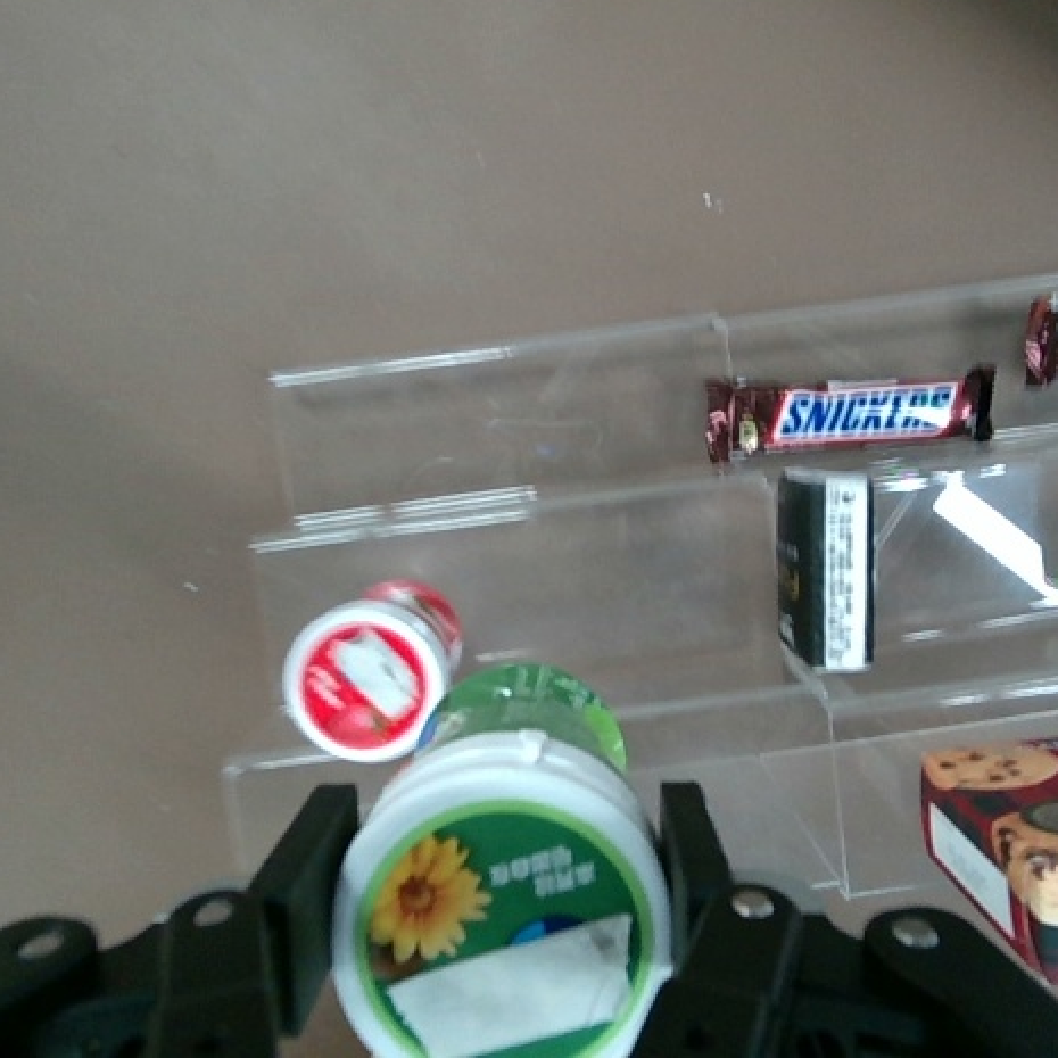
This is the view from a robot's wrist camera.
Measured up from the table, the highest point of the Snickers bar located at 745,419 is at 5.0 centimeters.
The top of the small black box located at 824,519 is 14.4 centimeters above the table.
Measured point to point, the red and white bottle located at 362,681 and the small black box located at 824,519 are 18.1 centimeters apart.
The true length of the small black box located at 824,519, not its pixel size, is 7.7 centimeters.
